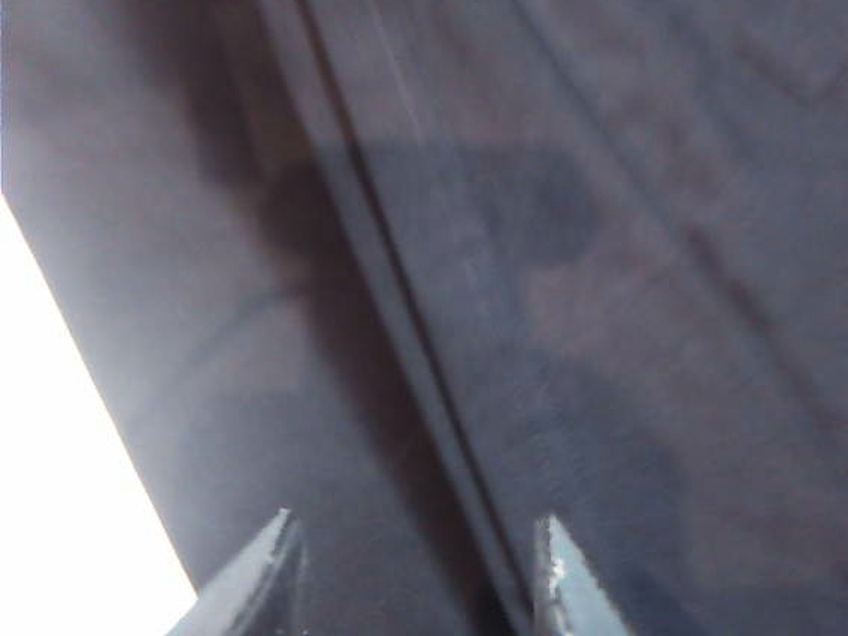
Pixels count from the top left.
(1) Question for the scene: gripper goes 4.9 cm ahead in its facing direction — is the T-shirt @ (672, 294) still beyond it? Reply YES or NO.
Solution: YES
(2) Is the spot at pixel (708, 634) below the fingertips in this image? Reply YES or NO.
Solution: YES
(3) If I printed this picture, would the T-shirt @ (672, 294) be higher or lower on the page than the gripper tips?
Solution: higher
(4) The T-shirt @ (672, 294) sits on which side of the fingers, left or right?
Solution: right
